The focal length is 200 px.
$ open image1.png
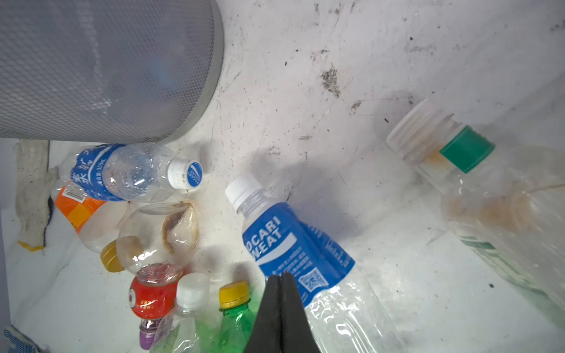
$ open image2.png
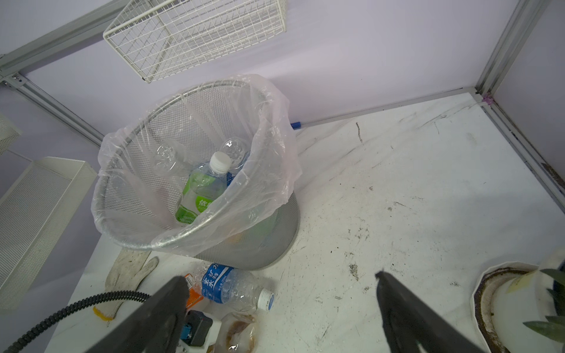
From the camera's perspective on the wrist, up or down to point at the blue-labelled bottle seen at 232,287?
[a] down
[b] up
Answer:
[a]
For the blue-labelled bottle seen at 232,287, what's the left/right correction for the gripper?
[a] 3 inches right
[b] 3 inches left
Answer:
[b]
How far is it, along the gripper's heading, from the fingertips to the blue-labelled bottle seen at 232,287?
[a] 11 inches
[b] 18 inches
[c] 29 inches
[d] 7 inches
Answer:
[d]
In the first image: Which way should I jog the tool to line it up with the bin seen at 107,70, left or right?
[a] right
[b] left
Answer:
[b]
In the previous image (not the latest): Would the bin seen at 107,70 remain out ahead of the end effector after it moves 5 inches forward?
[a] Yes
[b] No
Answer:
[b]
